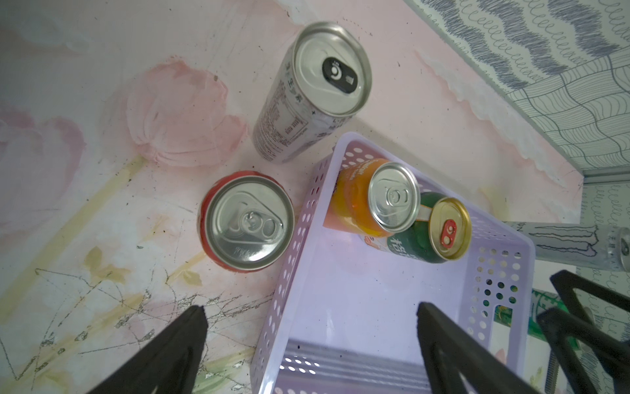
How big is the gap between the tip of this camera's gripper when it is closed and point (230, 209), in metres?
0.076

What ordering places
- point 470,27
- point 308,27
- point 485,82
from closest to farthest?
point 308,27
point 470,27
point 485,82

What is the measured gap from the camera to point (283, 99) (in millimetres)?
142

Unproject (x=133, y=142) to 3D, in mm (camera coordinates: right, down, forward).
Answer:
(-171, -44, 212)

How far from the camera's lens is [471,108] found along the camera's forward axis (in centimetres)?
41.9

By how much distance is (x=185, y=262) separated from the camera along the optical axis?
0.222 meters

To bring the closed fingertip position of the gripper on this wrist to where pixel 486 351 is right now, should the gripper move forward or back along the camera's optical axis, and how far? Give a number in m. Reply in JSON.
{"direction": "back", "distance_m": 0.027}

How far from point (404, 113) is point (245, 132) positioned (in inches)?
9.87

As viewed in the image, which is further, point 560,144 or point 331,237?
point 560,144

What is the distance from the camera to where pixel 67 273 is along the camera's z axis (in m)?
0.188

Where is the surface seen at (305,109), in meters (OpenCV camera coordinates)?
(-0.003, -0.046, 0.132)

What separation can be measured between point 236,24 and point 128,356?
337 mm

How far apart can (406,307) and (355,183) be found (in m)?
0.239

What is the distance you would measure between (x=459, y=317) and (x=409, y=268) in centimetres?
13.0

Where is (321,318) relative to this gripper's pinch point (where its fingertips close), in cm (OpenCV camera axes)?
(1.3, 9.4, 17.5)

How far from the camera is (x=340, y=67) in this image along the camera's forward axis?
13.6 centimetres

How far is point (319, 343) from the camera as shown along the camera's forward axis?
0.875 ft

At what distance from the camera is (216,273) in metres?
0.231

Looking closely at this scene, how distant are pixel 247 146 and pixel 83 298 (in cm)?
19.4

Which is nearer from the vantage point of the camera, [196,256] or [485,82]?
[196,256]

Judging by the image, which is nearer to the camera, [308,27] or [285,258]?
[308,27]

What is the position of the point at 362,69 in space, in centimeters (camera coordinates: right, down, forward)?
(3.3, -7.4, 14.2)

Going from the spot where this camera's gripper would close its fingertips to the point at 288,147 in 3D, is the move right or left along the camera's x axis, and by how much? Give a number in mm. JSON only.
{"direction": "left", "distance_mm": 20}

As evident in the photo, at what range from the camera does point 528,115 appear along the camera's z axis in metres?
0.500

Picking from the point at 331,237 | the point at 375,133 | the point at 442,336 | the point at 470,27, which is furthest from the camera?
the point at 470,27

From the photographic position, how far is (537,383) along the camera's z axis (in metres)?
0.437

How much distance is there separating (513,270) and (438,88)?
29.2 centimetres
